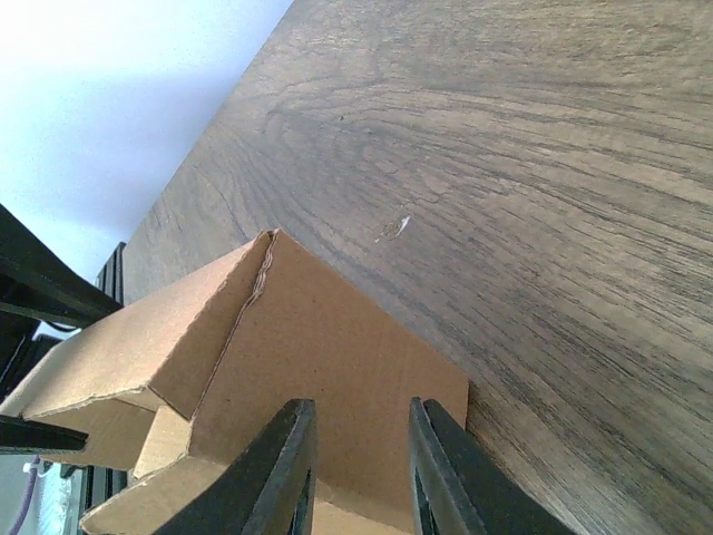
[request] Depth to the spot at (68, 366), please. Measure in inches. Answer in JSON.
[reply] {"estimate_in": 6.2}
[request] Give me the direct distance from the spot at (387, 167) to the spot at (68, 366). Measure in inches. Answer in JSON.
[reply] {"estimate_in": 7.3}
[request] Which of these is closer to the viewer: the spot at (312, 25) or the spot at (387, 167)? Answer in JSON.
[reply] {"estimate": "spot at (387, 167)"}
[request] So is the spot at (311, 37) further from the camera than 29 in, would you say? Answer in JSON.
[reply] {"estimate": false}
[request] I'm checking: the spot at (431, 275) further than 18 in from the camera? Answer in JSON.
[reply] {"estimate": false}
